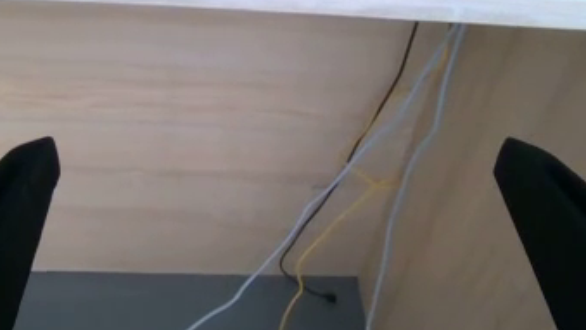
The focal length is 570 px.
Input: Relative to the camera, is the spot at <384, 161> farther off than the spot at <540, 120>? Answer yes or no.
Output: yes
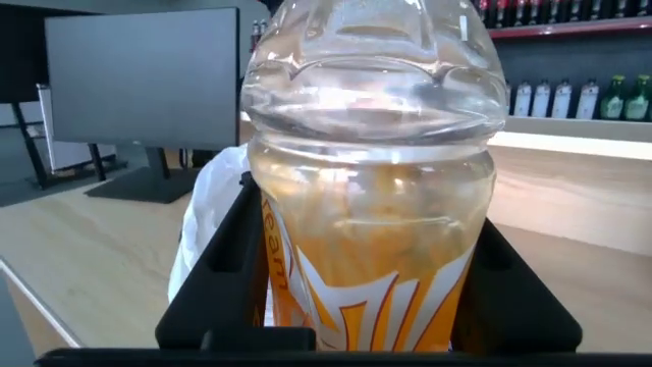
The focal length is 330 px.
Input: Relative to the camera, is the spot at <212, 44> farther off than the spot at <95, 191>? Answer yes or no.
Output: no
